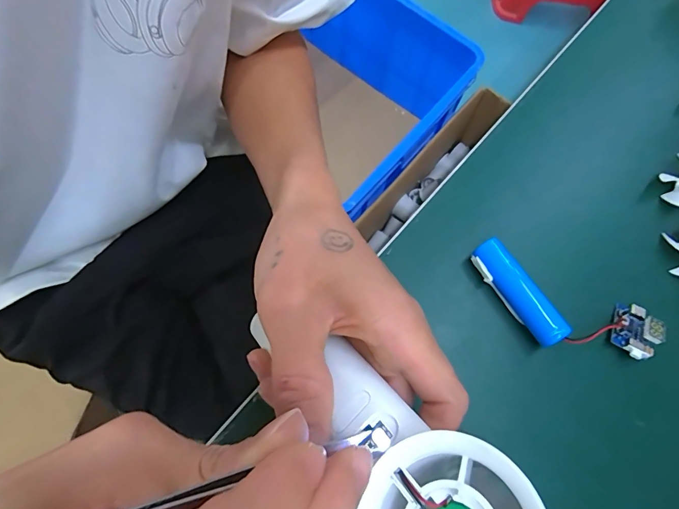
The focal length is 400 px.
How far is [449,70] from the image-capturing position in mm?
874

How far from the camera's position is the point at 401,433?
0.14m

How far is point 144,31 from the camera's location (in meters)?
0.21

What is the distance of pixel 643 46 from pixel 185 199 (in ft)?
1.36

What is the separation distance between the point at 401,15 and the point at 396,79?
16.2 centimetres

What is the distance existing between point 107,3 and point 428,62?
84.7 cm

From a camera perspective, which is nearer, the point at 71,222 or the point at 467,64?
the point at 71,222

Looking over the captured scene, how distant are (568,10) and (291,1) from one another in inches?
54.95

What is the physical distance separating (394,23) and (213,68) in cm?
79.6

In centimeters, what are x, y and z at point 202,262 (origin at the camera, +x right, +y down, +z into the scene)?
(-12.0, 0.7, 35.9)

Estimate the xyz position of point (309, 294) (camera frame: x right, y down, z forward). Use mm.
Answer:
(-12, 16, 161)

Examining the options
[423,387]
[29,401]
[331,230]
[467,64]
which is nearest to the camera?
[423,387]

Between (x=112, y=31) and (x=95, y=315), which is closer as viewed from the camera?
(x=112, y=31)

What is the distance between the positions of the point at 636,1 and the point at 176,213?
17.33 inches

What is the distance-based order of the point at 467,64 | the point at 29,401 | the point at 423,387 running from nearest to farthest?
the point at 423,387 < the point at 29,401 < the point at 467,64

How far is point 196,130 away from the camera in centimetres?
33.7

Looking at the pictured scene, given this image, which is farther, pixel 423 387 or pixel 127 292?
pixel 127 292

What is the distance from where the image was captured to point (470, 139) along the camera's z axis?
0.96 meters

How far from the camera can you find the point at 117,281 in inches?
13.64

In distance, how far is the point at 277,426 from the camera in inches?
4.50

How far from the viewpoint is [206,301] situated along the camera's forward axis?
0.36 metres

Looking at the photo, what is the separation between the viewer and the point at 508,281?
0.22 meters

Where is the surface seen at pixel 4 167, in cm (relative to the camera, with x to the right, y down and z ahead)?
(-18.8, -4.9, 23.7)
